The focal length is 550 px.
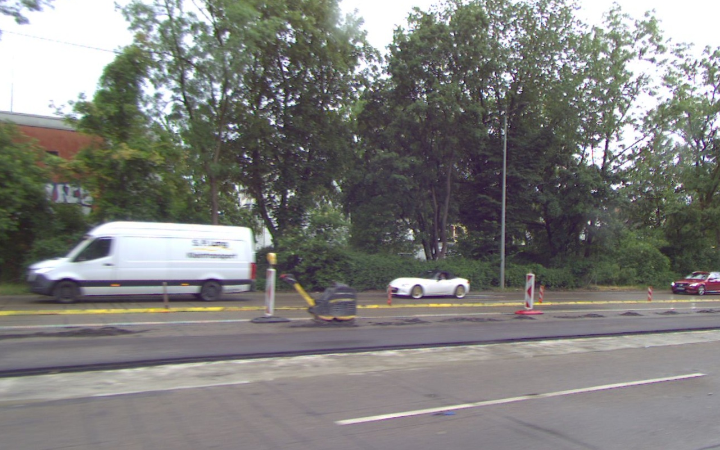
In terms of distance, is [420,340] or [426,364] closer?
[426,364]

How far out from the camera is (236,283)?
19.7m

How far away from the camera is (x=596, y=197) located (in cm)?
3230

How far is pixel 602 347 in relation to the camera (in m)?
9.69

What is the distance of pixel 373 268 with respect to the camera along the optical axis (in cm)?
2654

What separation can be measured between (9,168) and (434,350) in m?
16.7

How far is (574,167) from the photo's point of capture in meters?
31.7

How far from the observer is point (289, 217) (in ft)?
86.7

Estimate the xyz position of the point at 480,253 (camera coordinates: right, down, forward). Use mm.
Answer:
(7125, 1589, 32105)

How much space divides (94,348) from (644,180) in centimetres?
4713

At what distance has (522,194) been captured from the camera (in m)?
32.5

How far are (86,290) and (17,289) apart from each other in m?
3.68

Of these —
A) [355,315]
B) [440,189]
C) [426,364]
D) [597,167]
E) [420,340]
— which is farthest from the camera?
[597,167]

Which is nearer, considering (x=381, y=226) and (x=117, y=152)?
(x=117, y=152)

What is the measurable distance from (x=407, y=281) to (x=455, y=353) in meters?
14.5

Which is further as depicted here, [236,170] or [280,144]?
[236,170]

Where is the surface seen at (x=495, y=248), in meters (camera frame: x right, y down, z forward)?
(8.14, 1.33, 32.74)

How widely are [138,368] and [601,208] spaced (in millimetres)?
30533

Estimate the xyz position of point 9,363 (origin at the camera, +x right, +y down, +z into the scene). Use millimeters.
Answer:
(-4694, 1797, 7572)

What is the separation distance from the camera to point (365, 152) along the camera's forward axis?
31.8m

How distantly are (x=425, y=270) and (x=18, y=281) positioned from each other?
1745 centimetres

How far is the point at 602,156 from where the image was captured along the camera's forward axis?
3484cm

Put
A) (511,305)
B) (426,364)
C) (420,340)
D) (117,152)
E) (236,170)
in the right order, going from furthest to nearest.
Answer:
(236,170) > (117,152) > (511,305) > (420,340) > (426,364)
